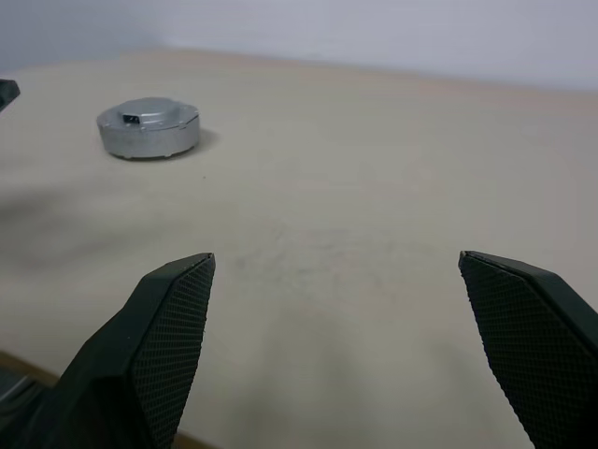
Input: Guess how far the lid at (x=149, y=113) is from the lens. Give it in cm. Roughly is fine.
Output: 34
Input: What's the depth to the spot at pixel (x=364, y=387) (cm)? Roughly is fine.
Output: 15
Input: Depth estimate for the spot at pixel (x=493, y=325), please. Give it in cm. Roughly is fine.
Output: 9
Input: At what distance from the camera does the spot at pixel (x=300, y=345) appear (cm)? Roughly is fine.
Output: 17
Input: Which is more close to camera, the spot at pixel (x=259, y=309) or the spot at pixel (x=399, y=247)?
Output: spot at pixel (x=259, y=309)
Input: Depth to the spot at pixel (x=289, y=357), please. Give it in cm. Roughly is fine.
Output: 16
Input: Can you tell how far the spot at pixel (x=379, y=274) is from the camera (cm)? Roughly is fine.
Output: 21
